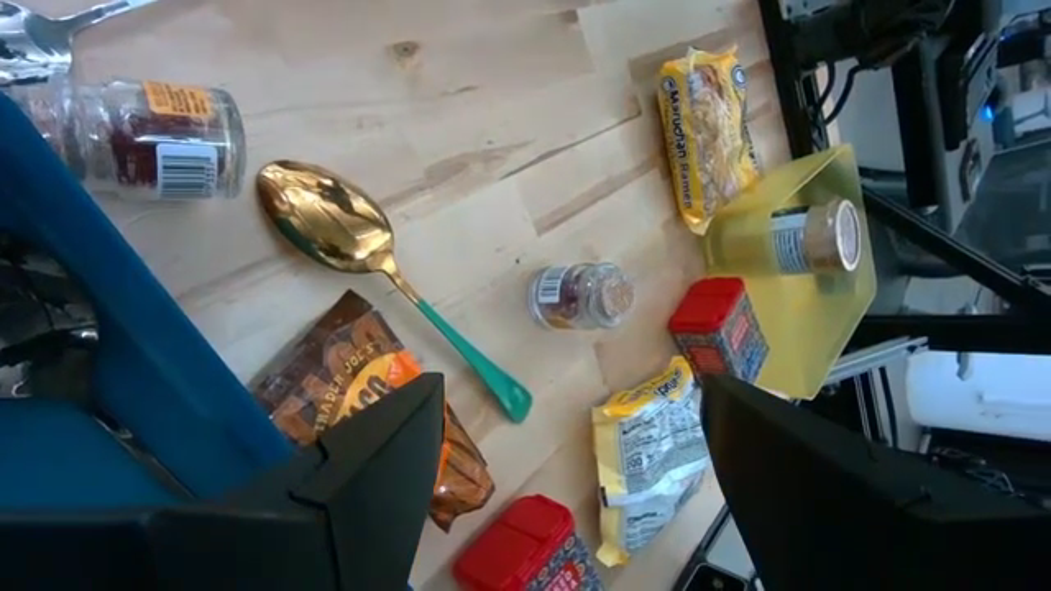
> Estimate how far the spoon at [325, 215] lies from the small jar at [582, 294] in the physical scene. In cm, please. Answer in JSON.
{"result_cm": 14.6}
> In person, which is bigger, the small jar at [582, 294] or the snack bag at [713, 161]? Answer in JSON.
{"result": "snack bag"}
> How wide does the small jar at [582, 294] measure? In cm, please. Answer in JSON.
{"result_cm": 3.9}
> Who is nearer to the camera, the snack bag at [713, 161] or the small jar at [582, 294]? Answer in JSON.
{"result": "small jar"}
